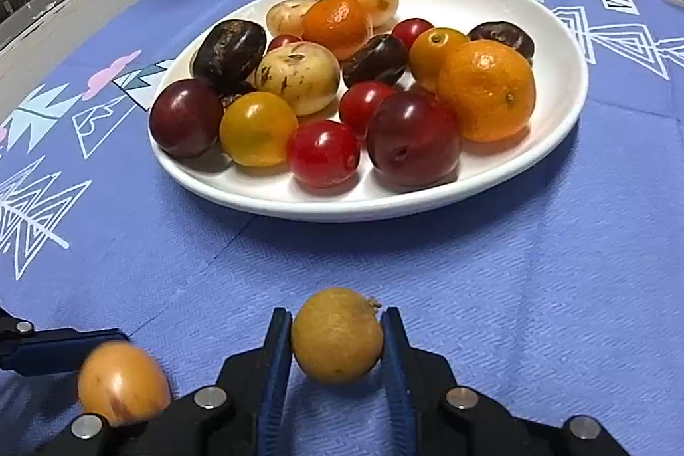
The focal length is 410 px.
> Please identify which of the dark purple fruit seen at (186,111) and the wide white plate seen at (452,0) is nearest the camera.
dark purple fruit
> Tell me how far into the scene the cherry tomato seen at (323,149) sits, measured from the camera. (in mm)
171
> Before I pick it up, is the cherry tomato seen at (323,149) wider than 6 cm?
No
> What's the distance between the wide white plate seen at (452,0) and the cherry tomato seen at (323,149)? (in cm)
19.3
